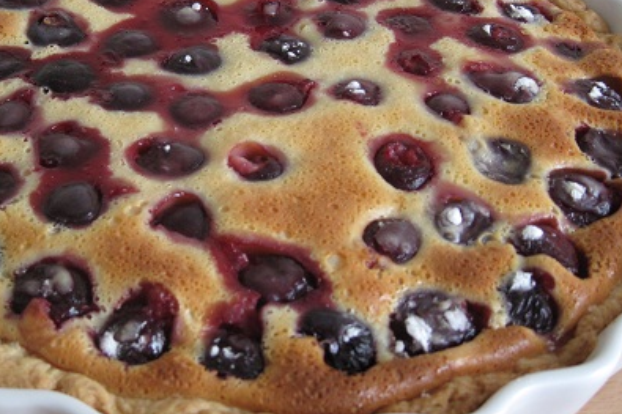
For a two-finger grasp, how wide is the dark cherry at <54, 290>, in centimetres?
It measures about 2.3 centimetres.
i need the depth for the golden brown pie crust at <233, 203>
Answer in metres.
It's roughly 0.454 metres from the lens.
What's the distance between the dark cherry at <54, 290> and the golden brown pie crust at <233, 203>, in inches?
About 2.3 inches, straight-line.
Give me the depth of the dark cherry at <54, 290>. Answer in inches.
17.2 inches.
